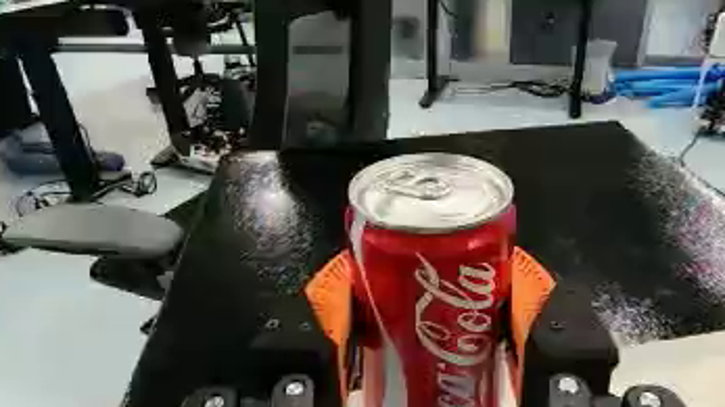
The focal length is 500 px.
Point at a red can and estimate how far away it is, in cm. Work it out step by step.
Location: (433, 213)
Edges: (360, 307), (500, 307)
Apparent span = 500 - 360 = 140 px
True span ~ 4.7 cm
Depth = focal length * true span / apparent span = 500 * 4.7 / 140 = 16.8 cm
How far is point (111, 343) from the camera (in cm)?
136.7
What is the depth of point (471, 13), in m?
3.26
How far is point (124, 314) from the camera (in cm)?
146.0
